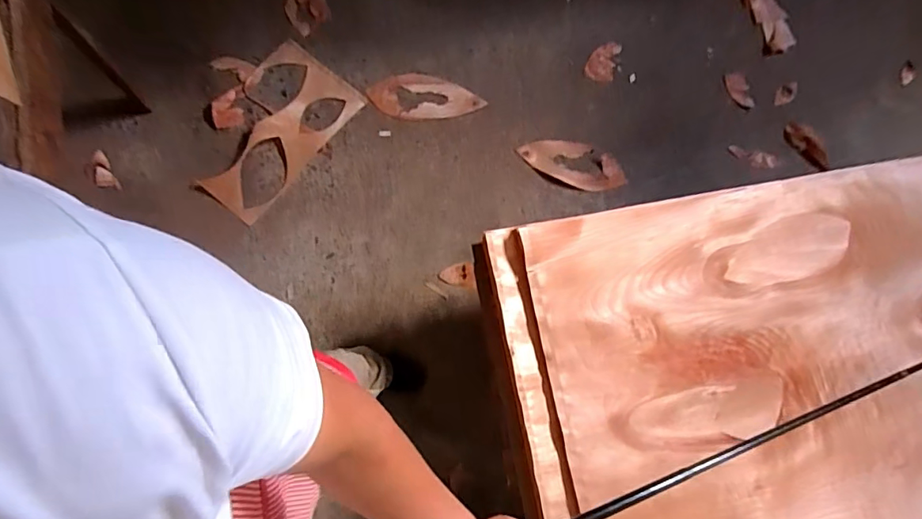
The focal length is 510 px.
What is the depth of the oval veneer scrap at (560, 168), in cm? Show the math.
Opposite edges: (526, 143), (621, 186)
Real size ≈ 31.3 cm
Size in the image = sqrt((621 - 526)^2 + (186 - 143)^2) = 104 px
Distance = focal length * real size / size in the image = 510 * 31.3 / 104 = 153.5 cm
